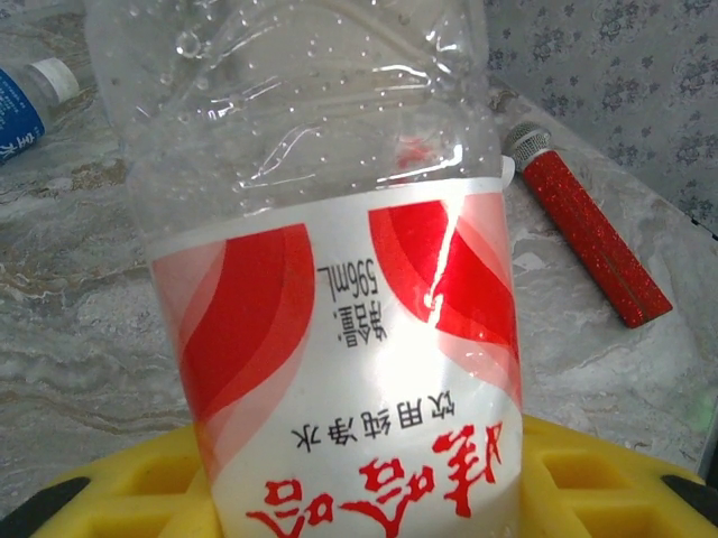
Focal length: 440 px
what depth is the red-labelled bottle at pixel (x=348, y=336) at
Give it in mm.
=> It's about 55 millimeters away.
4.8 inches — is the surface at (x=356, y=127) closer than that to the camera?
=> Yep
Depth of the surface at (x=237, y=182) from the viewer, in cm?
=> Maybe 6 centimeters.
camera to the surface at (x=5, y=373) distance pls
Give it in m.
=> I'd estimate 0.26 meters.
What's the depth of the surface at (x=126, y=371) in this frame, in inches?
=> It's roughly 11 inches from the lens.
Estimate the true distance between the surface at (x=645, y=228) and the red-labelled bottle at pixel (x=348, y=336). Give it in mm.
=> I'd say 538 millimeters.
